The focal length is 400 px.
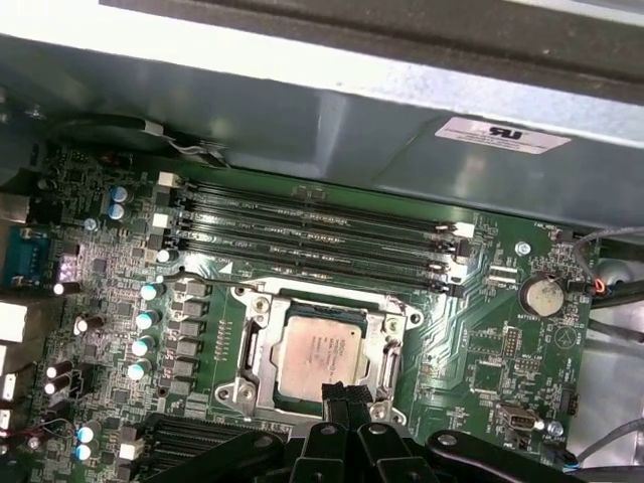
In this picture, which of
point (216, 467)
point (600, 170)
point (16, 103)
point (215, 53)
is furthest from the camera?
point (16, 103)

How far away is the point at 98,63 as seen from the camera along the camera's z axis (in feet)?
0.36

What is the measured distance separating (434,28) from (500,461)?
0.10 m

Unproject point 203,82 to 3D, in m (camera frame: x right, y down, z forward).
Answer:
(-0.033, -0.046, 0.111)

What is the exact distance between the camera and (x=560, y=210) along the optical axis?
7.41 inches

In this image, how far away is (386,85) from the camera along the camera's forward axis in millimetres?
63

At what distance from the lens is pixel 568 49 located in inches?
2.44

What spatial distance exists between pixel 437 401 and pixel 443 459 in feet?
0.41

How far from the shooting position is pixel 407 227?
0.698 ft

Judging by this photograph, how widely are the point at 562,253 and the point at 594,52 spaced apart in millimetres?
184

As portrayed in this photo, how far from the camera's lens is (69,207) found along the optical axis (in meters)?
0.21

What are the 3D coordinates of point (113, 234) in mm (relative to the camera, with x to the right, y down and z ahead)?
(-111, -6, 210)

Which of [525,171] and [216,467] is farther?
[525,171]

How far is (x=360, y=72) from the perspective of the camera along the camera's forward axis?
0.06 metres

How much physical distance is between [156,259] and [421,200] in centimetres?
14.4

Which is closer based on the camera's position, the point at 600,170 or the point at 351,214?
the point at 600,170

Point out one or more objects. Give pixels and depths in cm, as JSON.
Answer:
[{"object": "cpu cover", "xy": [264, 347], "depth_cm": 20.6}, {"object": "green motherboard", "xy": [473, 343], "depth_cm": 21.8}, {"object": "coin battery", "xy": [543, 294], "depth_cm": 21.2}]

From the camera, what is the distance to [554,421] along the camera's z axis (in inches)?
8.64
